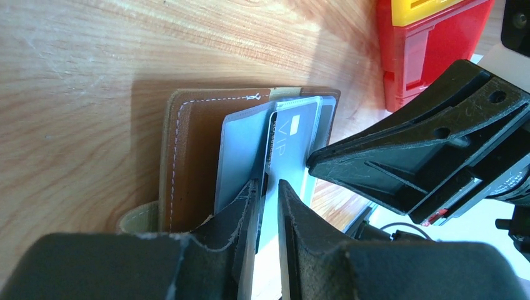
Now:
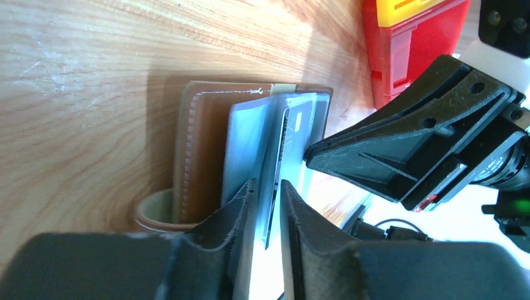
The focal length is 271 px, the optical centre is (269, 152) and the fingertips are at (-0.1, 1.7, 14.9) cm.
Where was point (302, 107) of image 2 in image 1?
[299, 109]
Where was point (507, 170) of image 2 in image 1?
[526, 186]
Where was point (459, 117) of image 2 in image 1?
[475, 128]
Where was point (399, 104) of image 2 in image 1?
[410, 111]
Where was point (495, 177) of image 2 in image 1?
[513, 192]
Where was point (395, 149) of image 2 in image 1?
[404, 159]
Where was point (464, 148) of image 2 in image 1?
[480, 161]
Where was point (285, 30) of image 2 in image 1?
[289, 29]
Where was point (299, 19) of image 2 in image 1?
[304, 17]
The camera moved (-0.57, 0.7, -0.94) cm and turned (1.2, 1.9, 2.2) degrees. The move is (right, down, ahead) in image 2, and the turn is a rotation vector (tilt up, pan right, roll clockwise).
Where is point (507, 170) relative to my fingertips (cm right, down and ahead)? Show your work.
In image 1: (526, 186)
Lens distortion: small
With the camera's turn undone = (526, 186) rotated by (-1.2, -1.9, -2.2) degrees = (511, 181)
Shift in y = 181 - 170 = 11 px
Pixels from centre = 181 - 152 = 29 px
Depth = (focal length * move down - pixels from centre * move ahead) / shift = (271 * 0.7 - 29 * (-0.94)) / 11 = (189.7 - (-27.26)) / 11 = 216.96 / 11 = 19.7 cm
Right of the camera ~ 17.5 cm
Down from the camera ~ 1.4 cm
From the fingertips = (right, down, depth) - fingertips = (17.5, 1.4, 19.7) - (-0.1, 1.7, 14.9) = (17.6, -0.3, 4.8) cm
Is that point where the fingertips would close? no
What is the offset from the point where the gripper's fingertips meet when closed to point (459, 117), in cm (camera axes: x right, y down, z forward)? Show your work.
In image 1: (475, 128)
Lens distortion: small
With the camera's turn undone = (475, 128) rotated by (-1.2, -1.9, -2.2) degrees = (460, 127)
Shift in y = 127 - 117 = 10 px
Pixels from centre = 127 - 152 = -25 px
Depth = (focal length * move down - pixels from centre * move ahead) / shift = (271 * 0.7 - (-25) * (-0.94)) / 10 = (189.7 - 23.5) / 10 = 166.2 / 10 = 16.6 cm
Right of the camera = (x - centre x) * depth / focal length = (459 - 269) * 16.6 / 271 = 11.6 cm
Down from the camera = (y - centre y) * depth / focal length = (117 - 152) * 16.6 / 271 = -2.1 cm
From the fingertips = (right, down, depth) - fingertips = (11.6, -2.1, 16.6) - (-0.1, 1.7, 14.9) = (11.7, -3.8, 1.7) cm
Is that point where the fingertips would close? no
